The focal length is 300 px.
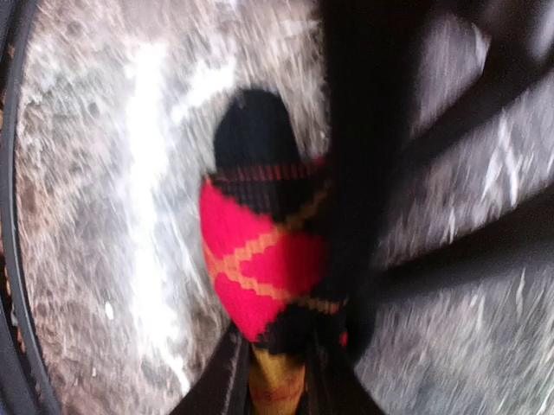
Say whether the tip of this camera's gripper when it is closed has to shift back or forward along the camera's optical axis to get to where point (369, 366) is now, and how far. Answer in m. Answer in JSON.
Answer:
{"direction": "forward", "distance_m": 0.028}

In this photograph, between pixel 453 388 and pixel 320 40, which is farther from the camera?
pixel 453 388

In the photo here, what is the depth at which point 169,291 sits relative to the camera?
98 mm

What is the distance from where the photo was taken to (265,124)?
0.293 ft

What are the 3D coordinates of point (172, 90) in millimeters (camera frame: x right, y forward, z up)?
(-32, 90, 39)

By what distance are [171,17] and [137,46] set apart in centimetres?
1.6

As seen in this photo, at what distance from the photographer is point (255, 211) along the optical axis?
0.265 ft

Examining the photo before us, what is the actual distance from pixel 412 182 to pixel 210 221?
0.073m

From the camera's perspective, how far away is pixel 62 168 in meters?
0.089

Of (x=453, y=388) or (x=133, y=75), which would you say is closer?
(x=133, y=75)

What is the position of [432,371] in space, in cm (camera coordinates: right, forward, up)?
(7.9, 11.3, -7.8)

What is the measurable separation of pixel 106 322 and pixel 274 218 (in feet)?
0.256

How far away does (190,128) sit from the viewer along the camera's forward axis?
0.092 metres

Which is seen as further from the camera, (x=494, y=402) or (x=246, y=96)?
(x=494, y=402)

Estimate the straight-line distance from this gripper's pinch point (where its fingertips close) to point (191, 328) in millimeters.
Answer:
38

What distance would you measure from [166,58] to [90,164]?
45 mm

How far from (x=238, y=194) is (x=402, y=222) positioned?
61mm

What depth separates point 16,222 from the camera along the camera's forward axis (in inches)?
3.53

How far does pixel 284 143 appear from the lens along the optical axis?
0.090m

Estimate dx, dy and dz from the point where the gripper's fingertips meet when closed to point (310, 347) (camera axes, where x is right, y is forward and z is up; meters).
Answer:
(0.009, -0.015, -0.004)

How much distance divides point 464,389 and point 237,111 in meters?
0.178

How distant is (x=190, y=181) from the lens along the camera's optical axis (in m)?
0.094

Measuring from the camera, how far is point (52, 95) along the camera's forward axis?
85 millimetres

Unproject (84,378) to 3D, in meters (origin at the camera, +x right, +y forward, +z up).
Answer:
(-0.082, 0.100, -0.076)

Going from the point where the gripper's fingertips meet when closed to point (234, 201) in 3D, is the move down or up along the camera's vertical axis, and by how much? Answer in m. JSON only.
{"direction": "up", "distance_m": 0.032}
